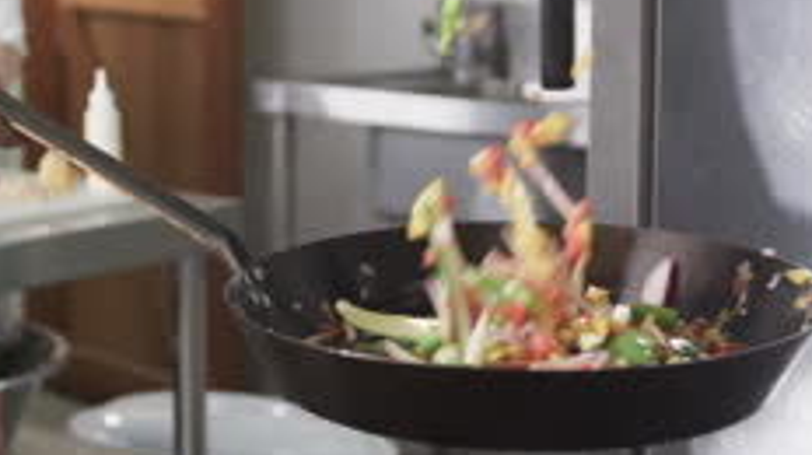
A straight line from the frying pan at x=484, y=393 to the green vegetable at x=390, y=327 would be 0.16 metres long.
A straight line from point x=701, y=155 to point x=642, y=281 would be 0.16 metres long.
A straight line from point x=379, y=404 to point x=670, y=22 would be 0.42 metres long.
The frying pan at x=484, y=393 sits 1.59 metres from the camera.
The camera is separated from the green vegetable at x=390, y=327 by 1.75 metres.
